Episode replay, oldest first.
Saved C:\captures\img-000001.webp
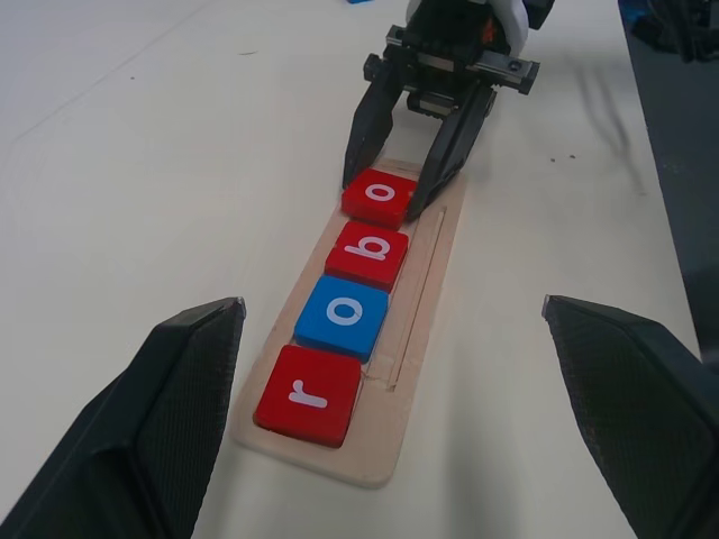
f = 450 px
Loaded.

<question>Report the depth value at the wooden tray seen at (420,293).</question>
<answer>19.7 centimetres.</answer>
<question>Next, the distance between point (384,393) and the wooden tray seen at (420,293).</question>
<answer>5.2 centimetres.</answer>
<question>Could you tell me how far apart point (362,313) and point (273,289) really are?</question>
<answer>4.4 centimetres.</answer>
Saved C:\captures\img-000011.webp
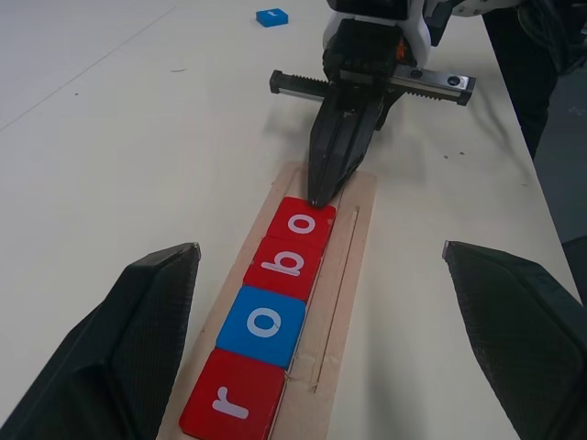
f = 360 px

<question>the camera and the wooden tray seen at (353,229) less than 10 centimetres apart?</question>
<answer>No.</answer>
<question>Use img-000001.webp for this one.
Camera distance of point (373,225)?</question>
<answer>22.0 centimetres.</answer>
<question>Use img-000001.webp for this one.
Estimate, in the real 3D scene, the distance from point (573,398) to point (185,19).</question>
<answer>46.3 centimetres.</answer>
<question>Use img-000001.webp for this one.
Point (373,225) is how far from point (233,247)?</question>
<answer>6.9 centimetres.</answer>
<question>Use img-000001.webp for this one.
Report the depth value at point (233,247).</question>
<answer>21.2 centimetres.</answer>
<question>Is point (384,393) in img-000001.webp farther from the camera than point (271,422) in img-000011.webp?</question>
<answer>Yes.</answer>
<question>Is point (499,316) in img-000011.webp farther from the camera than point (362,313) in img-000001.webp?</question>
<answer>No.</answer>
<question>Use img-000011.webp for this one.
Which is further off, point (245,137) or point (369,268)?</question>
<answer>Point (245,137).</answer>
